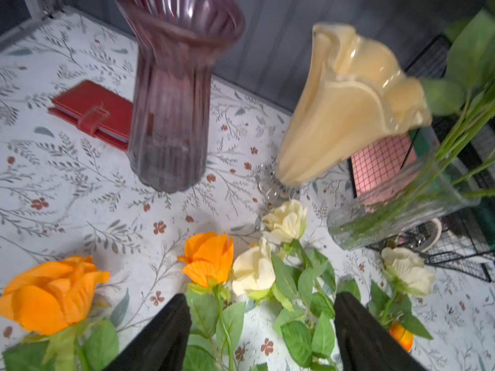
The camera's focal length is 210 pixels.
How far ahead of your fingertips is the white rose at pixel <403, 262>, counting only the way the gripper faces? 20.0 centimetres.
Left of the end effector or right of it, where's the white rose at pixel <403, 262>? Right.
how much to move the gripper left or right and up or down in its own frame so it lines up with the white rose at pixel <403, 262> 24.6 centimetres right / 18.2 centimetres down.
